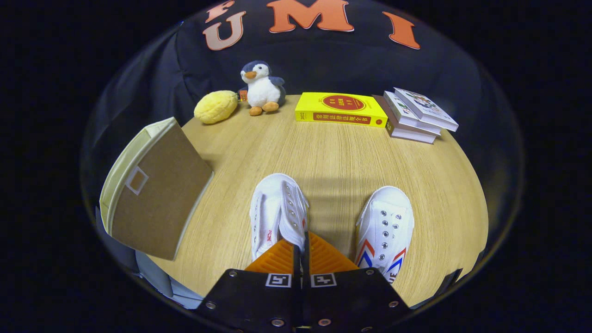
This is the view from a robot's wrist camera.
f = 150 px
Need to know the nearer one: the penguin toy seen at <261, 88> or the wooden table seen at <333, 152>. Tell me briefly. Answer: the wooden table
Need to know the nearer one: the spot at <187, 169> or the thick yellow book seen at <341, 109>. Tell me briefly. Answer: the spot at <187, 169>
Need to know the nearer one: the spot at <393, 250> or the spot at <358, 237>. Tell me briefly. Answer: the spot at <393, 250>
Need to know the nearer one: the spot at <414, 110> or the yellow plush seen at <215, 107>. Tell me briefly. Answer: the spot at <414, 110>
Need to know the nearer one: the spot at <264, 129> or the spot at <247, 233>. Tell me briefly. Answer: the spot at <247, 233>
